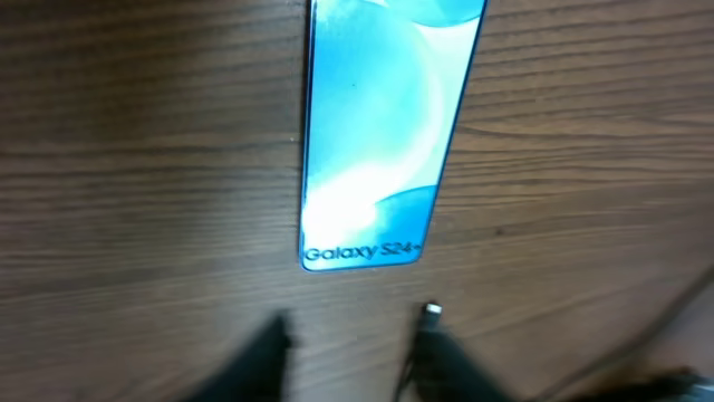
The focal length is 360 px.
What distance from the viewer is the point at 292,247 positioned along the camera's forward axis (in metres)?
0.209

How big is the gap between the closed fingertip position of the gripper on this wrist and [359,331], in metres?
0.181

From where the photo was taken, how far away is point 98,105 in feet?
0.476

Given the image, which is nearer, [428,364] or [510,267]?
[428,364]

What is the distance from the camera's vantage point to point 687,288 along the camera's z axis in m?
0.366

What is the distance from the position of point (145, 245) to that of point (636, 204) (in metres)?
0.331

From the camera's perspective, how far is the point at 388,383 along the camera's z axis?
31.7 cm

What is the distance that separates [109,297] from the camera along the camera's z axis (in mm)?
195

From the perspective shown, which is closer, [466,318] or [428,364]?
[428,364]

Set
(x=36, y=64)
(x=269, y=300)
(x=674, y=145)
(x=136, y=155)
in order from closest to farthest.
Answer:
1. (x=36, y=64)
2. (x=136, y=155)
3. (x=269, y=300)
4. (x=674, y=145)

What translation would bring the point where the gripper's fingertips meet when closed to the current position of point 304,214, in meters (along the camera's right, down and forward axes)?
(-0.027, -0.027, 0.095)

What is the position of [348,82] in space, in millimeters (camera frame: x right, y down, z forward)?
(-4, -52, 158)

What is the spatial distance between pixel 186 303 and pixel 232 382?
0.172 m

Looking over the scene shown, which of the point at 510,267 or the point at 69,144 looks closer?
the point at 69,144

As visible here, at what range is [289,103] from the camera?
0.539ft

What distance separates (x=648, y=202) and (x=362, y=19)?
0.870ft

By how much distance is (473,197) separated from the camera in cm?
22.4

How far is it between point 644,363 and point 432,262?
1.301 ft

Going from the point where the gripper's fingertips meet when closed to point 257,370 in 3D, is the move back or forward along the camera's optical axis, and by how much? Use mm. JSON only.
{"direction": "back", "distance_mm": 32}

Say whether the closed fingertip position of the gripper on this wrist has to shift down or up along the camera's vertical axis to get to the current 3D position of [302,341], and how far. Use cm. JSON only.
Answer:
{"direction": "down", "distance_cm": 6.5}

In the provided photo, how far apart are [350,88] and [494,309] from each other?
0.743ft

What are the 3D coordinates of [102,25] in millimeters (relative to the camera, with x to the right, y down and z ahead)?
(-94, -65, 132)

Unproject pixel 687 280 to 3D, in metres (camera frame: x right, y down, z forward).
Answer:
(0.328, 0.079, 0.357)

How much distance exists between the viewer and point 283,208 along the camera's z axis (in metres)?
0.193

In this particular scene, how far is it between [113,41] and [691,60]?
0.979 ft

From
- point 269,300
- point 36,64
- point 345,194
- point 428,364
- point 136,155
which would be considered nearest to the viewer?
point 428,364

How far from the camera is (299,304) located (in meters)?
0.235
